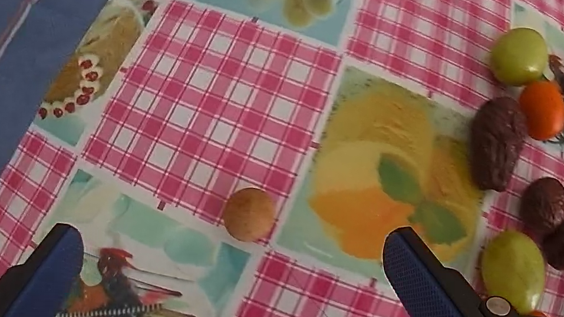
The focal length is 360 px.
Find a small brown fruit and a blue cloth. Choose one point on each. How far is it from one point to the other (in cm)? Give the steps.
Small brown fruit: at (248, 215), depth ≈ 17.0 cm
Blue cloth: at (12, 2), depth ≈ 26.5 cm
Gap across the image ≈ 25.0 cm
Depth gap = 26.5 - 17.0 = 9.5 cm
Distance = sqrt(gap across the image^2 + depth gap^2) = sqrt(25.0^2 + 9.5^2) = 26.7 cm
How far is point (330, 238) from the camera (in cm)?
18.3
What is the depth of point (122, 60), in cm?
23.2
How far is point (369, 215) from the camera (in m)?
0.185
